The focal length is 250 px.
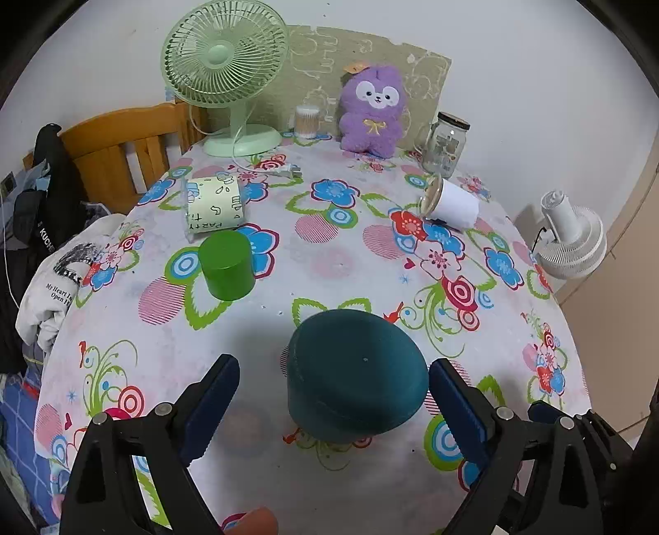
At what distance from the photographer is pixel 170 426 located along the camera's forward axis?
2.43 inches

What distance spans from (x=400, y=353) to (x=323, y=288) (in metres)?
0.159

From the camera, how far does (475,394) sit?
0.080 m

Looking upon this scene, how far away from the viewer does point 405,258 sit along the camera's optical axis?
0.298 meters

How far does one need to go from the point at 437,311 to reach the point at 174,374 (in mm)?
265

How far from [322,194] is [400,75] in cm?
39.3

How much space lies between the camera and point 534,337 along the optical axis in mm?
252

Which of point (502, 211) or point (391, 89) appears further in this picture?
point (502, 211)

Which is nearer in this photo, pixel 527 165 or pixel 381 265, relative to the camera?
pixel 381 265

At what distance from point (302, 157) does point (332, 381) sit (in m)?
0.456

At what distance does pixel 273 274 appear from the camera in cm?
25.6

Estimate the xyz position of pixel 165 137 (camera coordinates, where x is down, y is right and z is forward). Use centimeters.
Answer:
(-40.6, -45.1, 48.7)

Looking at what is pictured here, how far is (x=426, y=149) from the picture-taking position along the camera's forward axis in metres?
0.459

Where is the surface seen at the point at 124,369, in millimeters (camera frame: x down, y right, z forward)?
(76, -190, 165)

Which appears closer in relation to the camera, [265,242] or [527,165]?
[265,242]

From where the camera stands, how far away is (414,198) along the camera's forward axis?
0.400 meters

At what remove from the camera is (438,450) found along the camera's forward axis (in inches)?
6.54

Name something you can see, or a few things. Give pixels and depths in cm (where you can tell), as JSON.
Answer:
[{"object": "green fan", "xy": [225, 74]}, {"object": "wooden chair", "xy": [124, 144]}, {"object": "purple plush", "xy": [373, 111], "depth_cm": 41.8}, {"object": "flowered tablecloth", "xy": [338, 264], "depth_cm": 27.8}, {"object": "green cup", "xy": [225, 270], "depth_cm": 20.0}, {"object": "patterned jar", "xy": [213, 208], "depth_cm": 24.2}]
